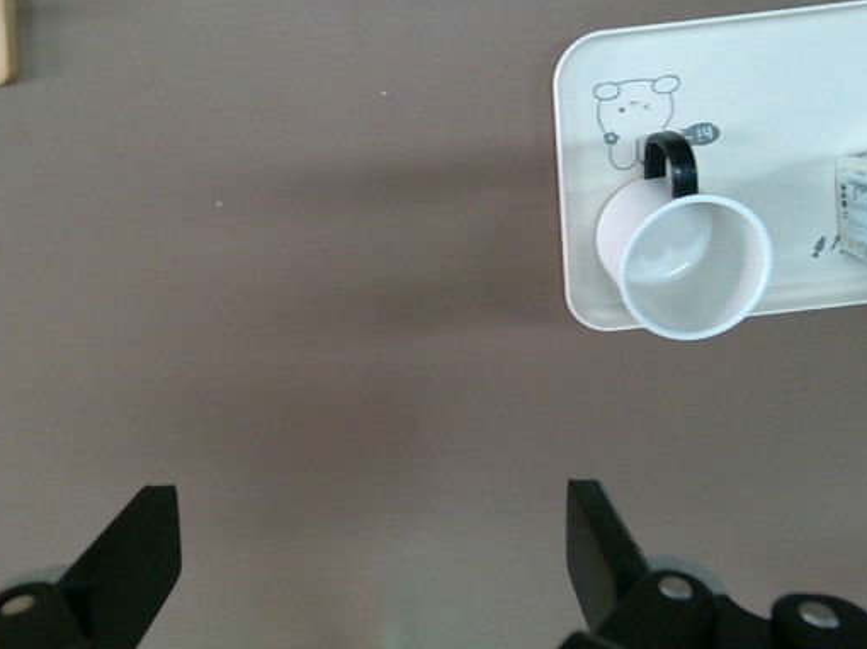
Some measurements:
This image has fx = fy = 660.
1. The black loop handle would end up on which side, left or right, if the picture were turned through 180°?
left
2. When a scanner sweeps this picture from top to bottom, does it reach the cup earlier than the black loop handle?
no
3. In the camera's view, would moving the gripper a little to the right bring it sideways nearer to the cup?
yes
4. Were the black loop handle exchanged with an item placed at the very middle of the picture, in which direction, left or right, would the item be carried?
right
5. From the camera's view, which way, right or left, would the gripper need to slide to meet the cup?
right
